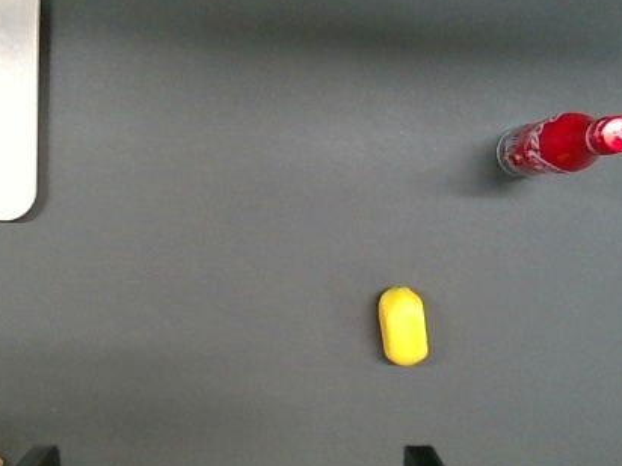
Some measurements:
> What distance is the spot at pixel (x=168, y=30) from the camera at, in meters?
0.601 m
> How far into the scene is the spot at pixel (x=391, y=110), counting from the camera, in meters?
0.615 m
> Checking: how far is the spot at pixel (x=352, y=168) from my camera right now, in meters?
0.617 m
